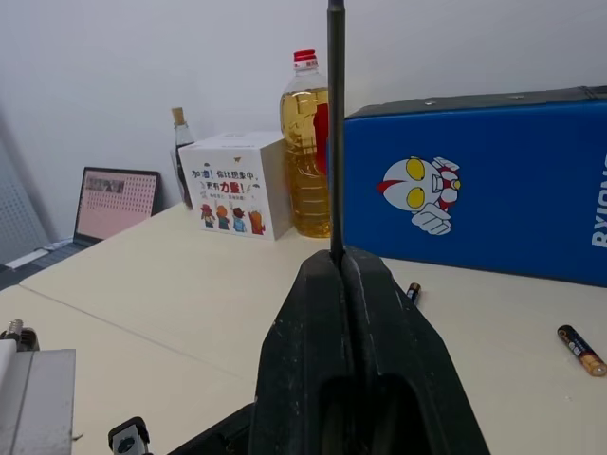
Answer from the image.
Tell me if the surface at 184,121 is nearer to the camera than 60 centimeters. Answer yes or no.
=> No
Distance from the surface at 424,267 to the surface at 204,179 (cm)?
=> 36.5 centimeters
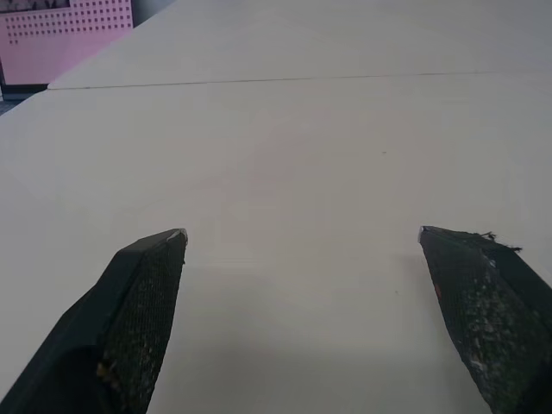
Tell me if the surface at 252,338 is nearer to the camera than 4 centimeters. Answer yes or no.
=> No
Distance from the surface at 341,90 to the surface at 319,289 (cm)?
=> 15.6 centimeters
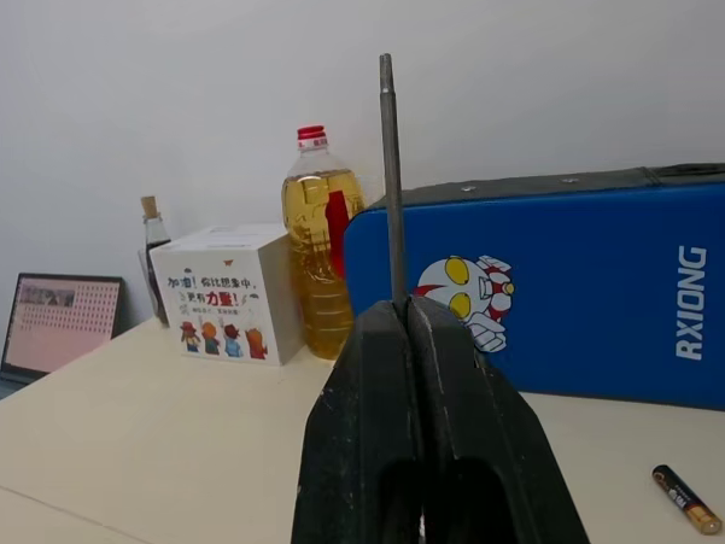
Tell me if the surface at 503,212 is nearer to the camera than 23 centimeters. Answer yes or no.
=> No
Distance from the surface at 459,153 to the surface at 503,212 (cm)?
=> 15.8 centimeters
